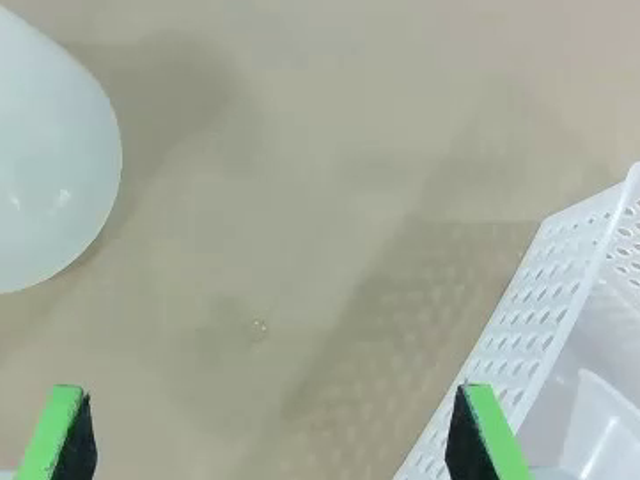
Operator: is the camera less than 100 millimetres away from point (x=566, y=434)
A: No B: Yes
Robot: A: No
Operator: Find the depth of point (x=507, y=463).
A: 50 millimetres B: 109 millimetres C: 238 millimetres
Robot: B: 109 millimetres
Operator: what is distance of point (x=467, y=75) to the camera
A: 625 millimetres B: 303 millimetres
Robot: B: 303 millimetres
